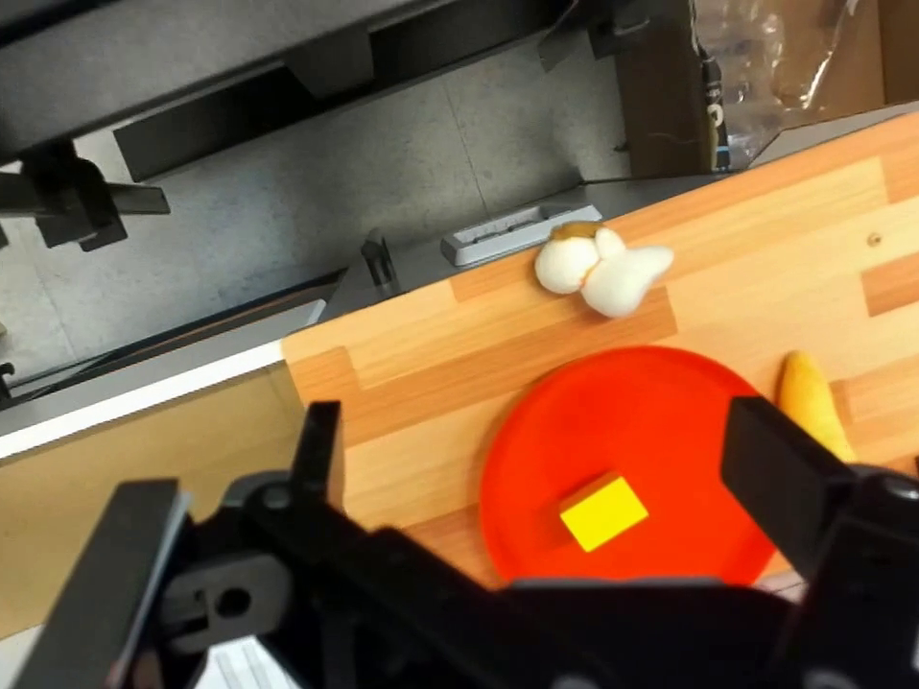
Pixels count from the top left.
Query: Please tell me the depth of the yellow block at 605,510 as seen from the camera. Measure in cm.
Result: Depth: 42.1 cm.
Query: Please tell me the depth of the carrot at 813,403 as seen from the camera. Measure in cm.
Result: Depth: 41.8 cm.
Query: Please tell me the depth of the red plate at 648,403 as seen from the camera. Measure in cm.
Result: Depth: 43.2 cm.
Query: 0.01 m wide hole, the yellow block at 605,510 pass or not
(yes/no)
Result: no
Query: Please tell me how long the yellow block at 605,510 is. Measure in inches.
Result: close to 1.8 in
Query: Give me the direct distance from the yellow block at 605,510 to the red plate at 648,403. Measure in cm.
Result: ~7.0 cm
